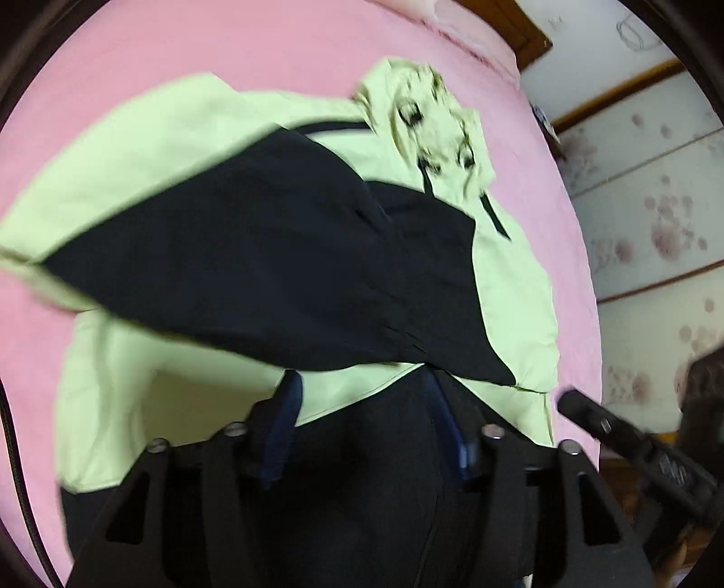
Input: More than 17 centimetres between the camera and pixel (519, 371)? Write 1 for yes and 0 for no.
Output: 1
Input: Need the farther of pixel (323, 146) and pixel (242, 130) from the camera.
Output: pixel (323, 146)
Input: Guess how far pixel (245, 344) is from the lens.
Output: roughly 15.1 centimetres
